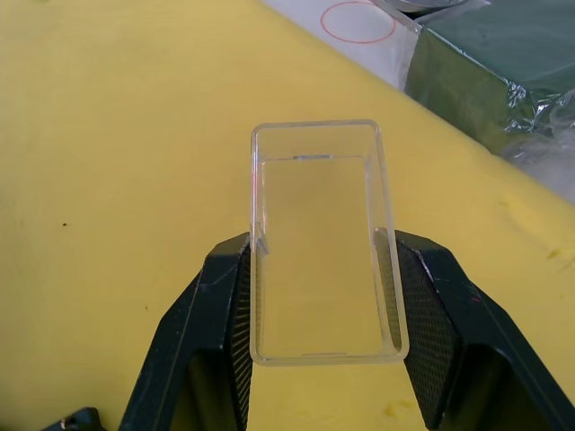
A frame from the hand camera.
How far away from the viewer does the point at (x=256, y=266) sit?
0.087 meters
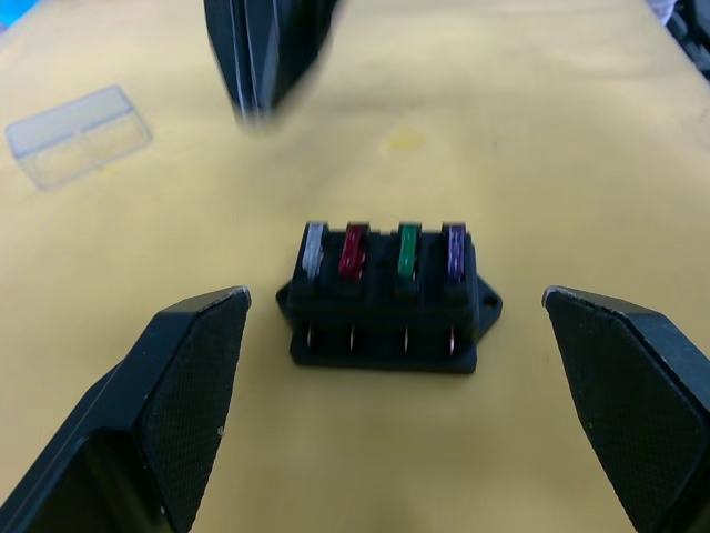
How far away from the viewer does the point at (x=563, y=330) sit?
0.092 meters
